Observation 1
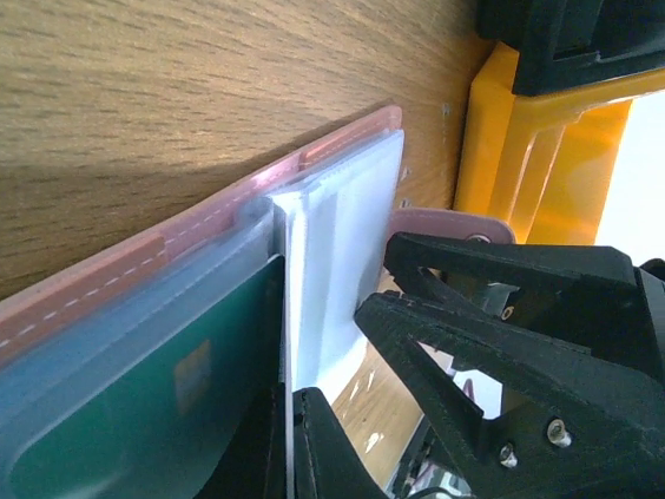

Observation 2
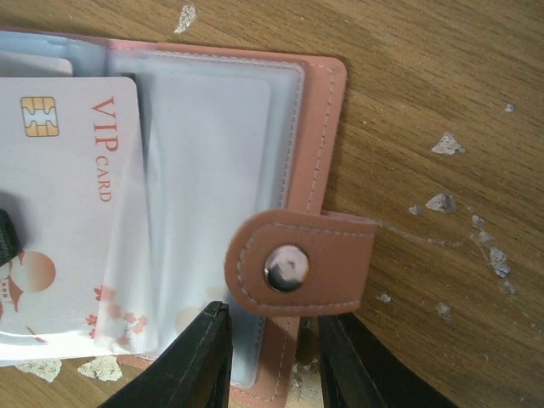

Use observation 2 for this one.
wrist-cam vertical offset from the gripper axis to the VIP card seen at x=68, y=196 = Up by 3.1 centimetres
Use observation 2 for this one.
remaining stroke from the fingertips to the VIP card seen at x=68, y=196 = 1.7 centimetres
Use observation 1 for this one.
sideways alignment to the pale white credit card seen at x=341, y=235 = Right by 1.3 centimetres
